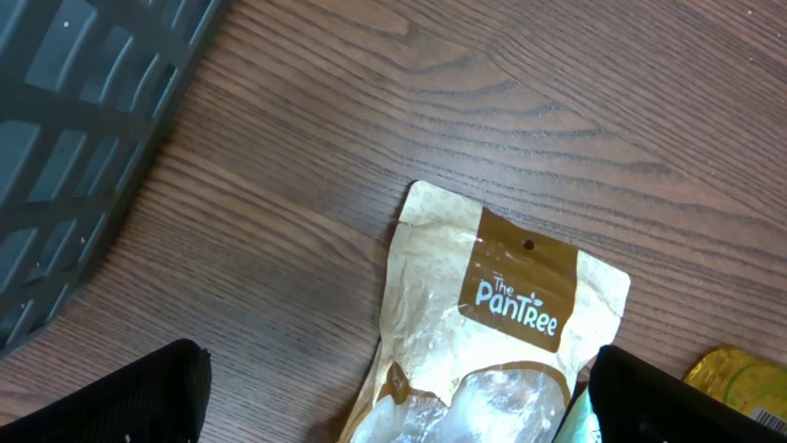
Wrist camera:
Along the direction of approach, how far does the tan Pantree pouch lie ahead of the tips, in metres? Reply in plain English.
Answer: 0.103 meters from the fingertips.
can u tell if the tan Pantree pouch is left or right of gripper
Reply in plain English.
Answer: I'm going with right.
